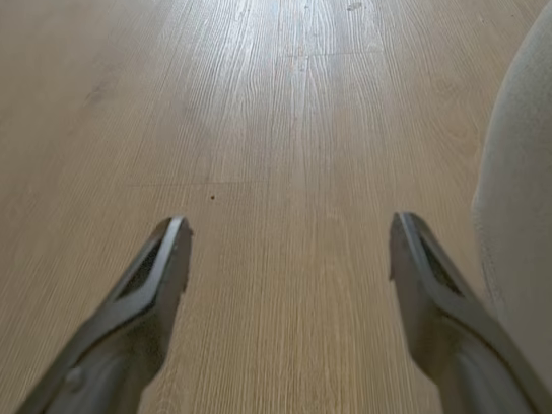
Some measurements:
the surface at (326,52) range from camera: 838 millimeters
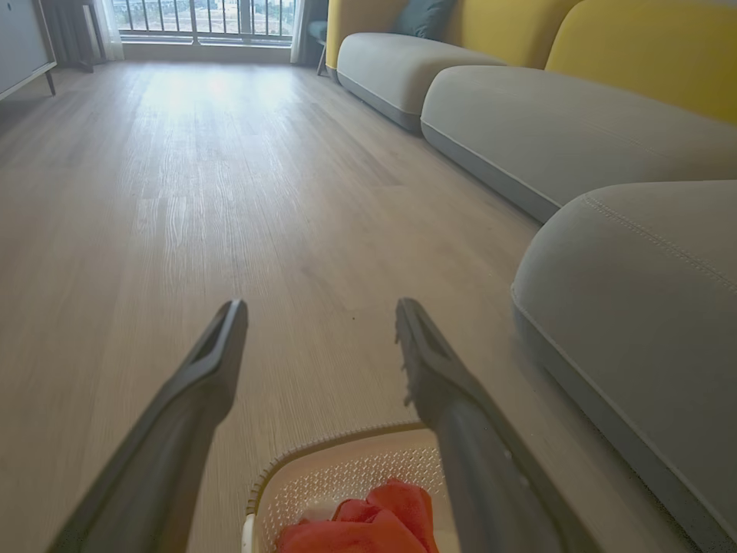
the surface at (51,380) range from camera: 595 millimeters
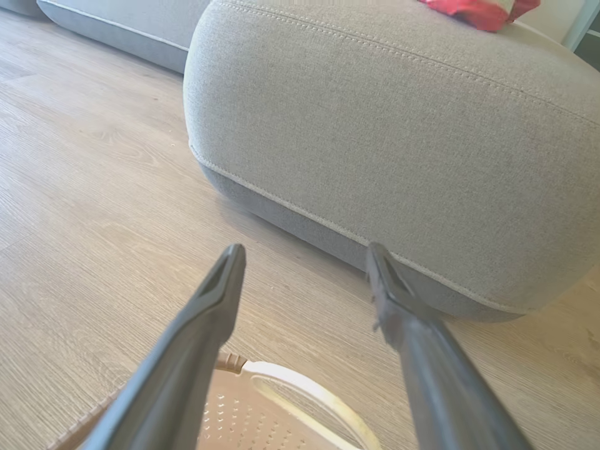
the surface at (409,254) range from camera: 388 millimeters
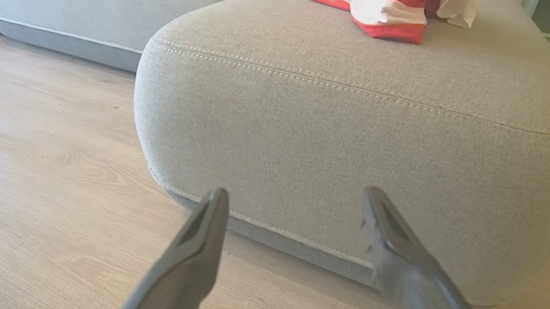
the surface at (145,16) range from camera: 952 millimeters
